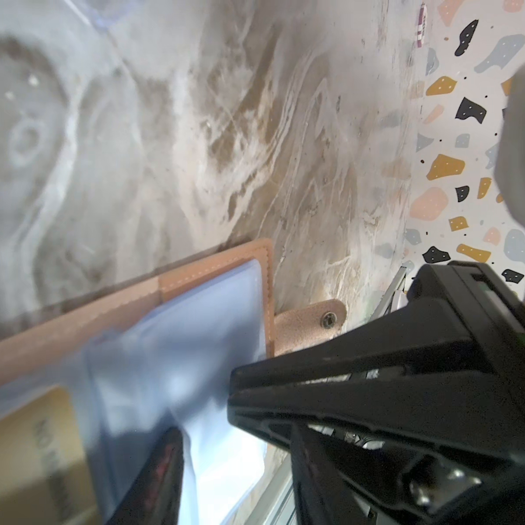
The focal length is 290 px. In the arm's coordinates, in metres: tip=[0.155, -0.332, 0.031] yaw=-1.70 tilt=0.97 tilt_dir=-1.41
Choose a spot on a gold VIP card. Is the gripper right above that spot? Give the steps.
Gold VIP card: at (15, 474)
Going straight down, the gripper lands at: (196, 425)
Gap right in the image ≈ -0.051 m
Gap up in the image ≈ 0.024 m (measured in the arm's xy plane; from this camera angle, the point appears below the landing spot)
Image right, in the arm's axes = (cos(yaw), sin(yaw)) = (cos(-1.70), sin(-1.70)) = (-0.129, -0.992)
Image up, in the arm's axes = (-sin(yaw), cos(yaw)) = (0.992, -0.129)
Move = gap right · image right + gap up · image up = -0.051 · (-0.129, -0.992) + 0.024 · (0.992, -0.129) = (0.030, 0.047) m
Goal = tip + move = (0.155, -0.332) + (0.030, 0.047) = (0.185, -0.285) m
Distance to move = √(0.030² + 0.047²) = 0.056 m
Lined up (within 0.02 m)? 0.056 ≥ 0.02, so no
